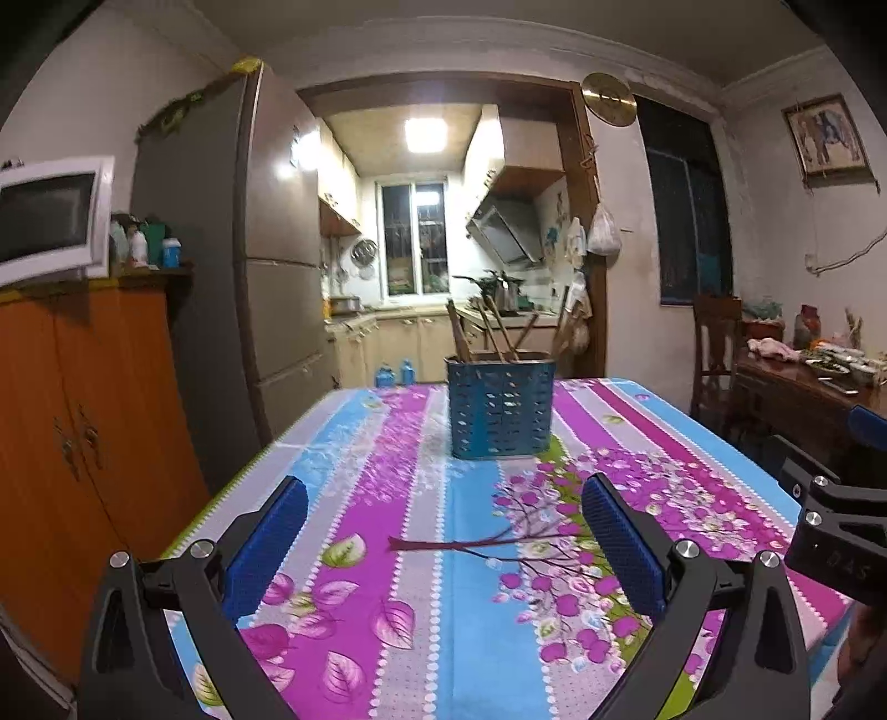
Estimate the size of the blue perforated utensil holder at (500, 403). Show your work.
Real size ≈ 14.2 cm
Edge pixels: (449, 407), (551, 401)
Size in pixels = √((551 − 449)² + (407 − 401)²) = 102 px
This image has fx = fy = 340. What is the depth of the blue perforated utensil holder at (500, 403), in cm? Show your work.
Depth = focal length × real size ÷ size in pixels = 340 × 14.2 ÷ 102 = 47.3 cm
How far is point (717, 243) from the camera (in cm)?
157.8
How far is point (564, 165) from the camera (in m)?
1.593
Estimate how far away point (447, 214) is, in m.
3.495
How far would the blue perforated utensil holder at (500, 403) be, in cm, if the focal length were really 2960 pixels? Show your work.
Depth = focal length × real size ÷ size in pixels = 2960 × 14.2 ÷ 102 = 412.1 cm
